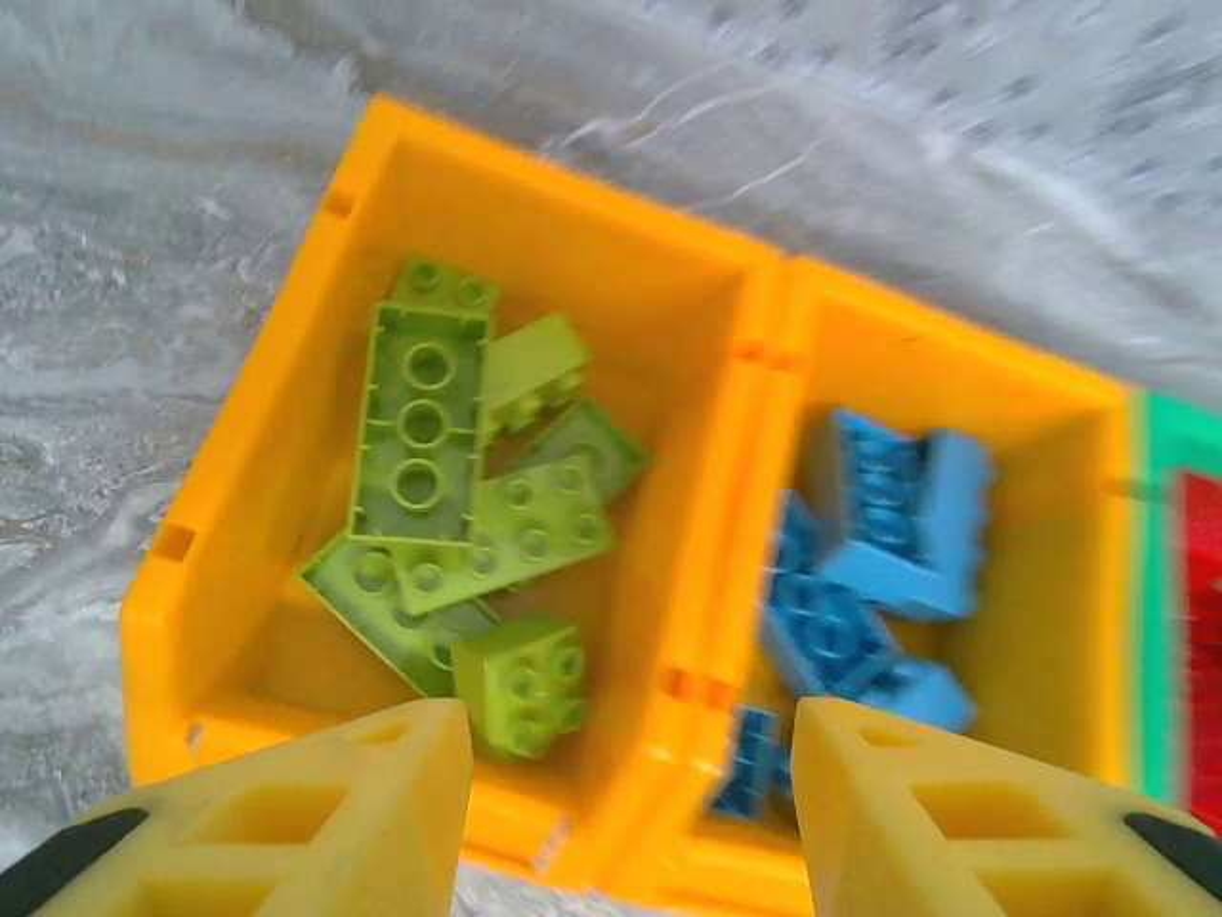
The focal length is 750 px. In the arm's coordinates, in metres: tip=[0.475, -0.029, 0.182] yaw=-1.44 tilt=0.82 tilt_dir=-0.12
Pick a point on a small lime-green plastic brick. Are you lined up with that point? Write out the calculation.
Small lime-green plastic brick: pixel (520, 669)
Where the gripper would land if lowered vertically: (518, 732)
Offset right in the image ≈ -0.001 m
Offset up in the image ≈ 0.016 m
Image right, in the arm's axes = (cos(yaw), sin(yaw)) = (cos(-1.44), sin(-1.44)) = (0.130, -0.991)
Image up, in the arm's axes = (-sin(yaw), cos(yaw)) = (0.991, 0.130)
Move = offset right × image right + offset up × image up = -0.001 × (0.130, -0.991) + 0.016 × (0.991, 0.130) = (0.016, 0.003) m
Target = tip + move = (0.475, -0.029) + (0.016, 0.003) = (0.491, -0.026) m
Distance to move = √(0.016² + 0.003²) = 0.016 m
Lined up (within 0.02 m)? 0.016 < 0.02, so yes
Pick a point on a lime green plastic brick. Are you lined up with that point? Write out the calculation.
Lime green plastic brick: pixel (350, 574)
Where the gripper would land if lowered vertically: (518, 732)
Offset right in the image ≈ -0.050 m
Offset up in the image ≈ 0.043 m
Image right, in the arm's axes = (cos(yaw), sin(yaw)) = (cos(-1.44), sin(-1.44)) = (0.130, -0.991)
Image up, in the arm's axes = (-sin(yaw), cos(yaw)) = (0.991, 0.130)
Move = offset right × image right + offset up × image up = -0.050 × (0.130, -0.991) + 0.043 × (0.991, 0.130) = (0.036, 0.055) m
Target = tip + move = (0.475, -0.029) + (0.036, 0.055) = (0.511, 0.026) m
Distance to move = √(0.036² + 0.055²) = 0.066 m
Lined up (within 0.02 m)? 0.066 ≥ 0.02, so no
